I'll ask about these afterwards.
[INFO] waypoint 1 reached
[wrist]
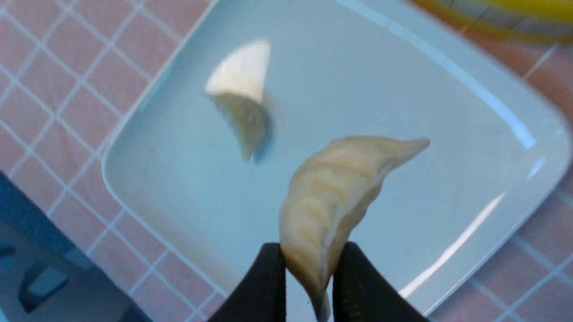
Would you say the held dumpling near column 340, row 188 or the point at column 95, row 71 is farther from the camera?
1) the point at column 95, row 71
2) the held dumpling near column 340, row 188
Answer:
1)
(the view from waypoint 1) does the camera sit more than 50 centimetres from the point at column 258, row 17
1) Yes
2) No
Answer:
2)
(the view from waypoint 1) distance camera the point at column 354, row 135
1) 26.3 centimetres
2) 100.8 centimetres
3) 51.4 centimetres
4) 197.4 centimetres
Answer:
1)
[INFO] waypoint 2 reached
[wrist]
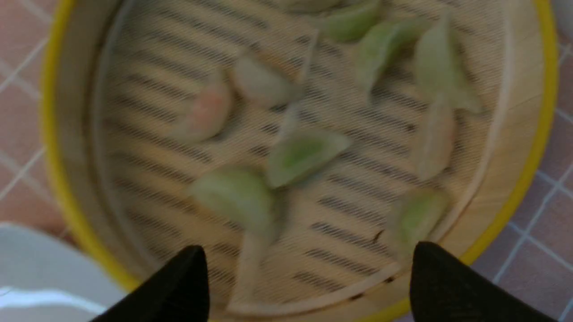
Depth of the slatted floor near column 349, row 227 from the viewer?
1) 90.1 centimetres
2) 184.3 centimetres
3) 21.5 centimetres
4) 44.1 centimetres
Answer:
3)
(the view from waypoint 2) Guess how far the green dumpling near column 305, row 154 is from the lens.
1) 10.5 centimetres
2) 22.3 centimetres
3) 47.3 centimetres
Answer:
2)
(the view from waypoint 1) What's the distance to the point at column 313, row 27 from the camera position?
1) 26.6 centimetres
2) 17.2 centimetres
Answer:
1)
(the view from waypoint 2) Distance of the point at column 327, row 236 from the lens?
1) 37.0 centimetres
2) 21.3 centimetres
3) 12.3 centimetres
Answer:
2)
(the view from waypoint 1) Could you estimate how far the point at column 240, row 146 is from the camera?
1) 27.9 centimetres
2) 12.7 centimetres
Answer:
1)
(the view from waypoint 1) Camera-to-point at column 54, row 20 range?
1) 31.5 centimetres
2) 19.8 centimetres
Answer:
1)
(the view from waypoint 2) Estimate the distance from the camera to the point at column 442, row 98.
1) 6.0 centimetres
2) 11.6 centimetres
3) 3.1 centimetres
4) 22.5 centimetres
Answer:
4)
